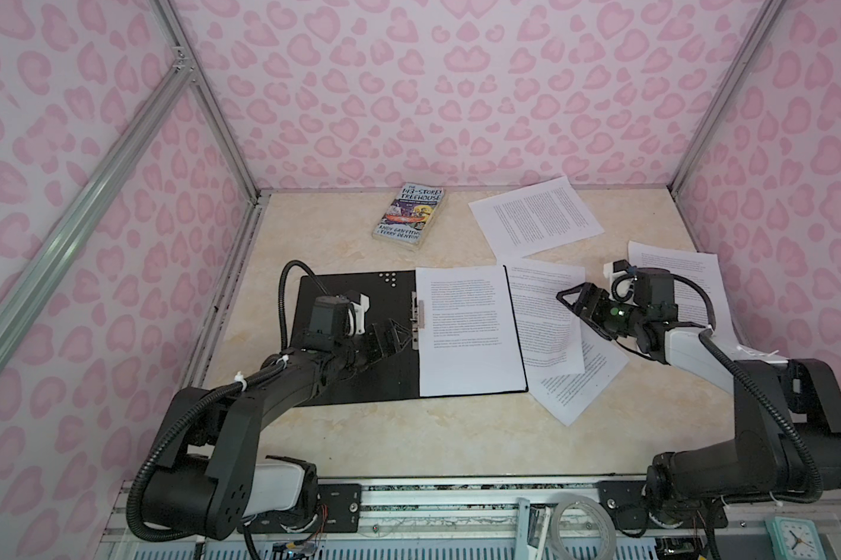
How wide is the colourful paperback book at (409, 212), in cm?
13.9
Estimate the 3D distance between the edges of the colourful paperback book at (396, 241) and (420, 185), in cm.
18.6
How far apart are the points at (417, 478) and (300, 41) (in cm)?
89.8
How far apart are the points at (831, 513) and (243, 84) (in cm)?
139.6
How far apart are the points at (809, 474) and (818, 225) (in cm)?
57.2
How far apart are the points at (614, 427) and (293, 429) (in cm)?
60.5
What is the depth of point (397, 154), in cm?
118.1
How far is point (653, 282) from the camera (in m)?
0.731
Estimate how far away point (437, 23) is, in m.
0.930
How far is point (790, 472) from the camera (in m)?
0.430
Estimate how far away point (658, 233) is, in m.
1.139
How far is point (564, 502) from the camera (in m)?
0.715
